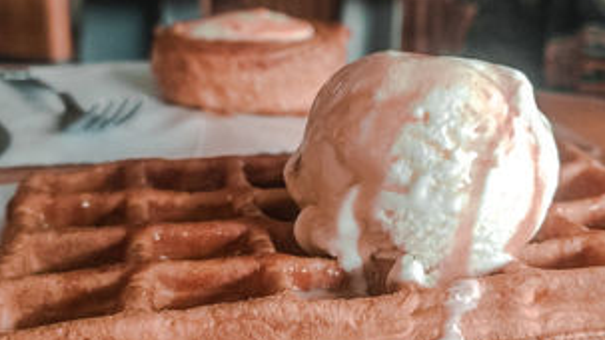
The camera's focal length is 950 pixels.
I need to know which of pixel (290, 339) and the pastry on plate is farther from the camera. pastry on plate
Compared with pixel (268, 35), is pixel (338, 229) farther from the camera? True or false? false
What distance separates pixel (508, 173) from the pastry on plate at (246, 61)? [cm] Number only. 22
